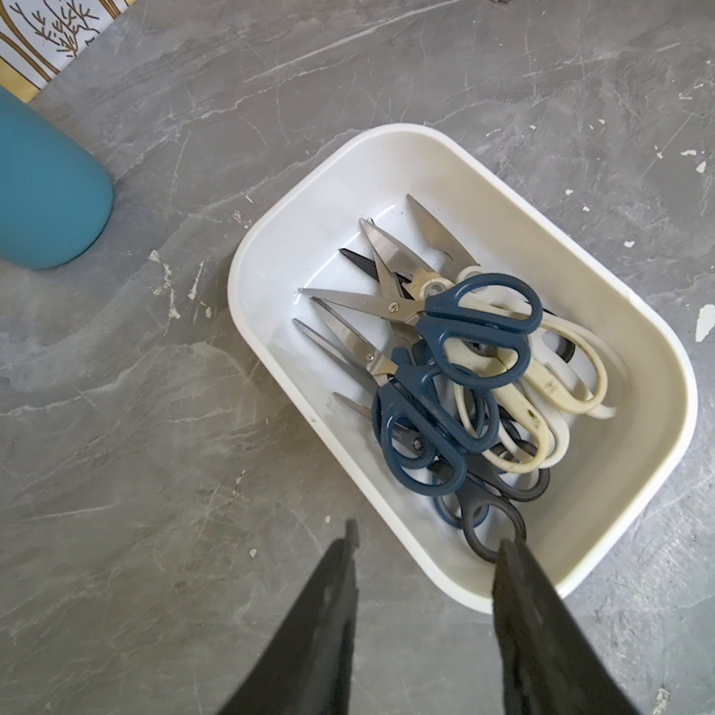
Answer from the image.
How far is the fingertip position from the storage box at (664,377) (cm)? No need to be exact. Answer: 18
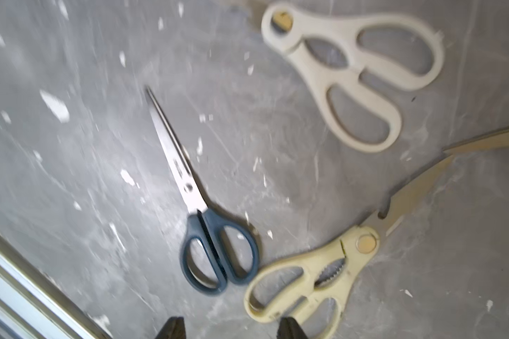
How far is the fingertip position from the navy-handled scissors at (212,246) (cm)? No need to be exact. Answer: 11
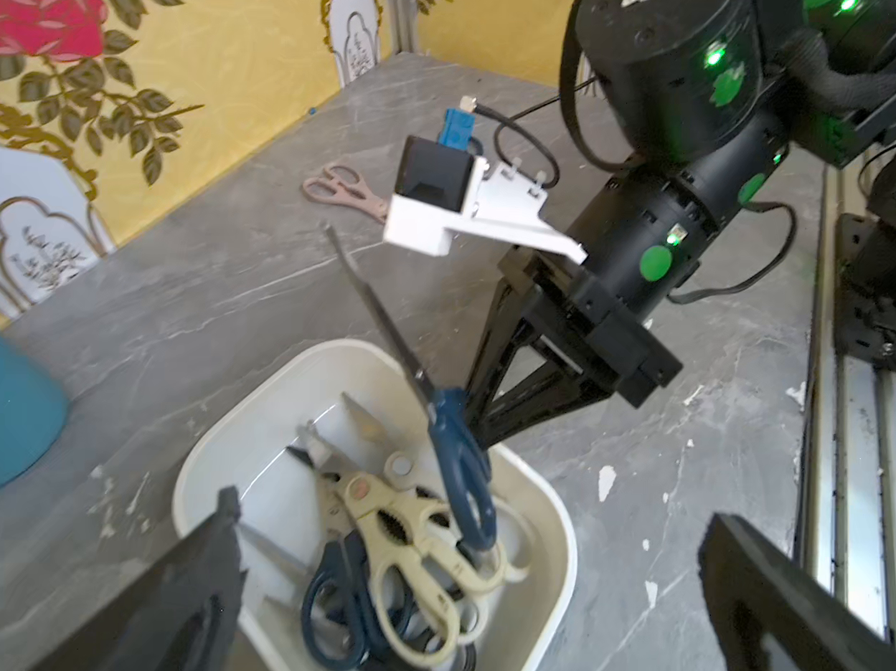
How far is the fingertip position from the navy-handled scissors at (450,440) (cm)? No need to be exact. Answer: 11
